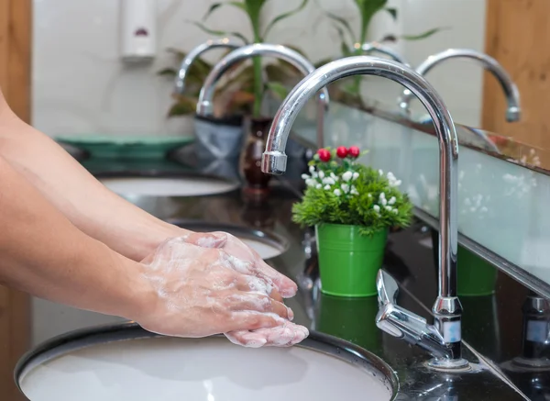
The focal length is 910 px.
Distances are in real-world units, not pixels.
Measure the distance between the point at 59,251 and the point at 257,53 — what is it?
0.86 metres

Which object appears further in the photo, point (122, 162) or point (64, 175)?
point (122, 162)

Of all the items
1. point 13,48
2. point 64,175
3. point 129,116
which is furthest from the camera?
point 129,116

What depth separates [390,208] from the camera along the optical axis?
1.34 meters

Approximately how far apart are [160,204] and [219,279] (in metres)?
1.16

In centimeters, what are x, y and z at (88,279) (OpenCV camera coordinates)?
(-19, 8, 93)

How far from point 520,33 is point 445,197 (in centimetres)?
33

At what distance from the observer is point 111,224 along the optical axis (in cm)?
130

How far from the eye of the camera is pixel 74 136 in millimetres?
3078

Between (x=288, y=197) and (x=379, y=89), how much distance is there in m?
0.48

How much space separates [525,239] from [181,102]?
209 cm

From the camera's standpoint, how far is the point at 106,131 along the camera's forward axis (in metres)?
3.20

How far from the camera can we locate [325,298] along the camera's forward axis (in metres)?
1.41

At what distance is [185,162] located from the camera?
115 inches

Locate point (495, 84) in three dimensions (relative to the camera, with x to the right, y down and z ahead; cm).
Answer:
(33, -18, 138)

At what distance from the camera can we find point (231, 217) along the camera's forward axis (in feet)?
6.89

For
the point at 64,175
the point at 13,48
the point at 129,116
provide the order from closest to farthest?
the point at 64,175
the point at 13,48
the point at 129,116

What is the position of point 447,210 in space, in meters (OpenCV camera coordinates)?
(0.21, 0.01, 1.08)

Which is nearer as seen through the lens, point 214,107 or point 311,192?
point 311,192

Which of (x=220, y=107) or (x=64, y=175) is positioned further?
(x=220, y=107)

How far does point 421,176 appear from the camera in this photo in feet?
5.03

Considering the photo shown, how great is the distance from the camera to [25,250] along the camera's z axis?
87cm

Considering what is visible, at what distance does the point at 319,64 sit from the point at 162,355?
153 cm
